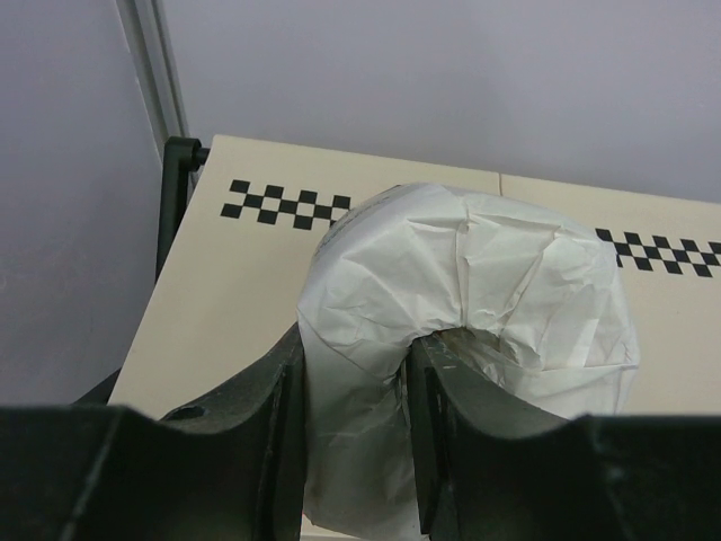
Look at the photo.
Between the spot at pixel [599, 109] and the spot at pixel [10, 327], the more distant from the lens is the spot at pixel [599, 109].
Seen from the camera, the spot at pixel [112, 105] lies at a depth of 43.7 cm.
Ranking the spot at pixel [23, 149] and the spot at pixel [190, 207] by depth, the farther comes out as the spot at pixel [23, 149].
